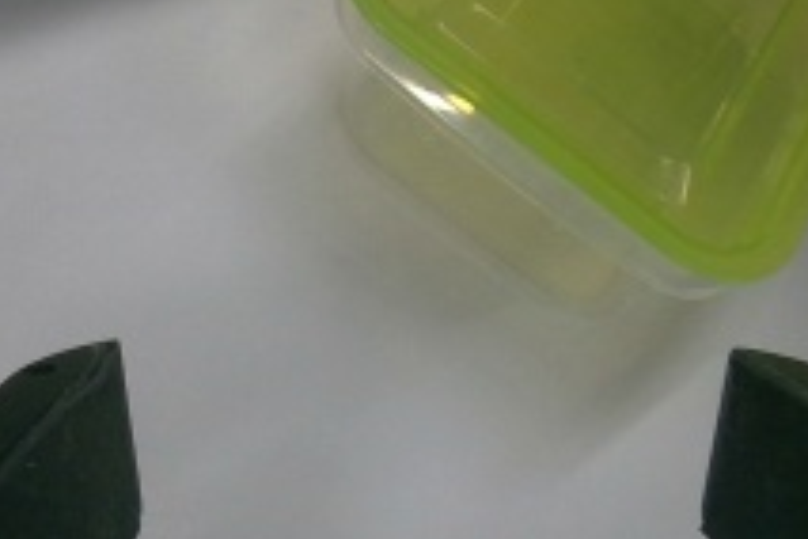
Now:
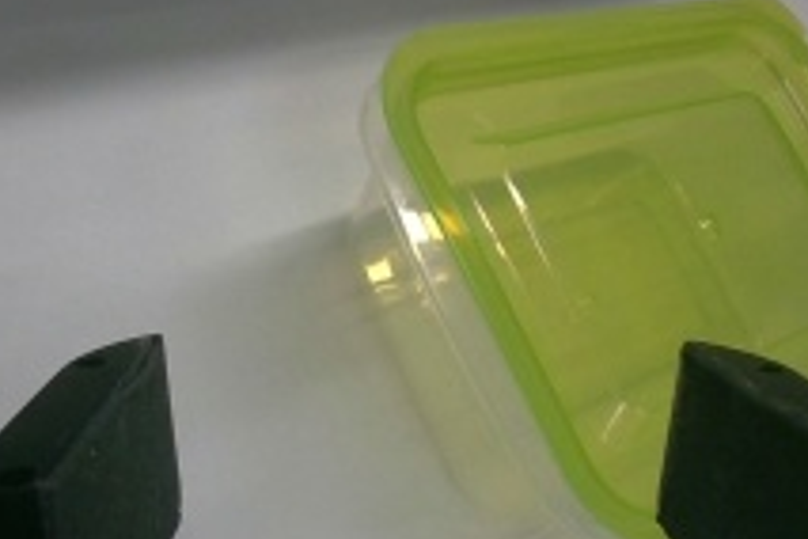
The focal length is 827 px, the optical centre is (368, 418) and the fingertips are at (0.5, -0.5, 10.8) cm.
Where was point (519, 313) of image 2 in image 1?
[531, 112]
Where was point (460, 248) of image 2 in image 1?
[448, 73]
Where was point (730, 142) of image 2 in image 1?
out of view
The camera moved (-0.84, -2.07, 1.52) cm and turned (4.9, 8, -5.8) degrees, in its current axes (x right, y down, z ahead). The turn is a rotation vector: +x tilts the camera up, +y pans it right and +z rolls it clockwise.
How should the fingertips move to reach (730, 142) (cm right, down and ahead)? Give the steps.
In image 1: out of view, so can't triangulate
Estimated depth ≈ 22.8 cm
Right of the camera ≈ 10.1 cm
Down from the camera ≈ -7.7 cm
Offset = (right, down, depth) − fingertips = (10.1, -7.7, 22.8) − (0.5, -0.5, 10.8) = (9.6, -7.2, 12.0) cm
Between the fingers? no
